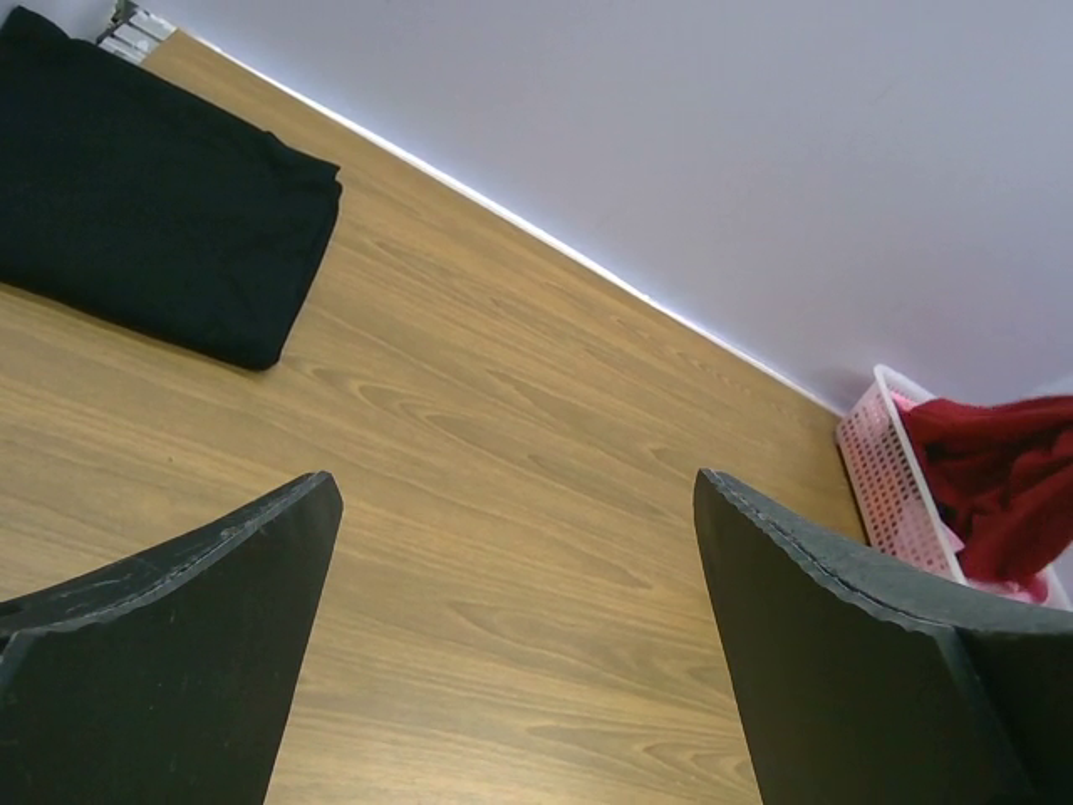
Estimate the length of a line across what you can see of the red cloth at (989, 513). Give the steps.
Actual size ≈ 18.8 cm
Edge pixels: (987, 408), (991, 581)
Size in the image = √((991 - 987)² + (581 - 408)²) = 173 px
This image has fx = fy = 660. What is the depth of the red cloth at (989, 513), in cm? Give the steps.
Depth = focal length · actual size / size in the image = 660 · 18.8 / 173 = 71.7 cm
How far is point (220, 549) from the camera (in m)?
0.10
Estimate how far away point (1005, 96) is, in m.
0.63
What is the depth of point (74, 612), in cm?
7.1
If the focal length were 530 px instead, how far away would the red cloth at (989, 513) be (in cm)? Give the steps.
Depth = focal length · actual size / size in the image = 530 · 18.8 / 173 = 57.6 cm
